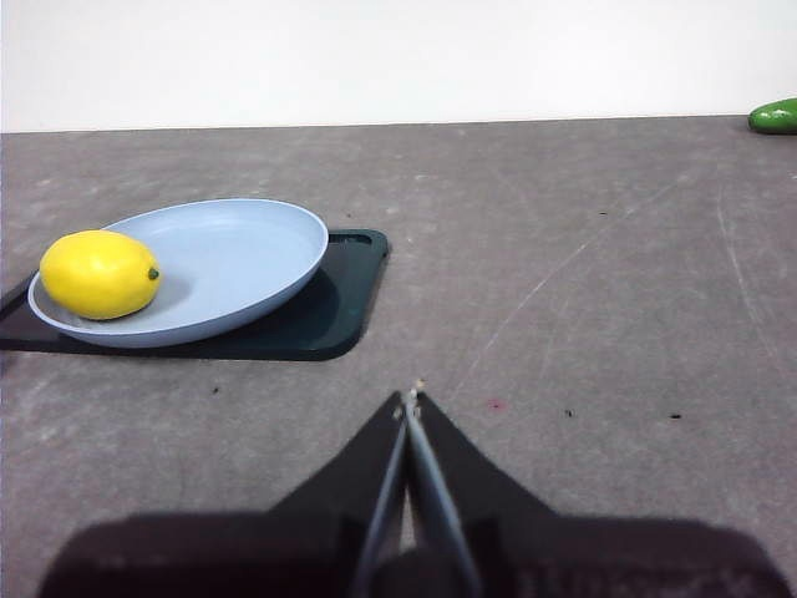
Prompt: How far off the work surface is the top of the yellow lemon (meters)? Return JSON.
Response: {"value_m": 0.064}

